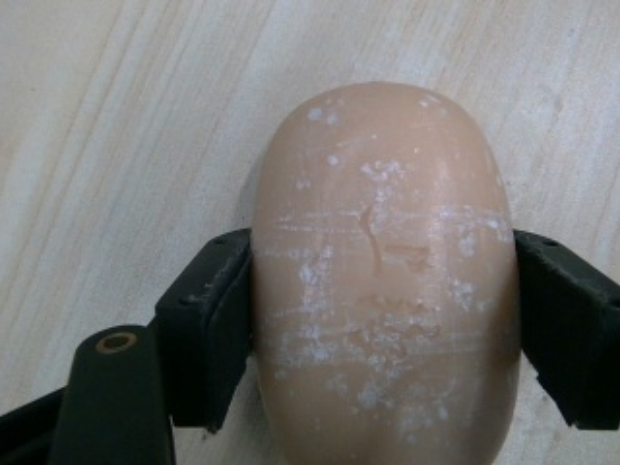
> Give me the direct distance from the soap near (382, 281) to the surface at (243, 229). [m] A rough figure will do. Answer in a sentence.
The straight-line distance between the soap near (382, 281) and the surface at (243, 229) is 0.05 meters.
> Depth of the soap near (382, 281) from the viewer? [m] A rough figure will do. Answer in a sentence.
The soap near (382, 281) has a depth from the camera of 0.07 meters.
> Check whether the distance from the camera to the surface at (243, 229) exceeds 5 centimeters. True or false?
true
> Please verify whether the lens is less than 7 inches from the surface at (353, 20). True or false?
true
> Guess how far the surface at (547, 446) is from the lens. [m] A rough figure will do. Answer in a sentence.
Seen from the camera, the surface at (547, 446) lies at a depth of 0.10 meters.
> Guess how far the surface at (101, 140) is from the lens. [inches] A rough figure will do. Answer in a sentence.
The surface at (101, 140) has a depth from the camera of 5 inches.
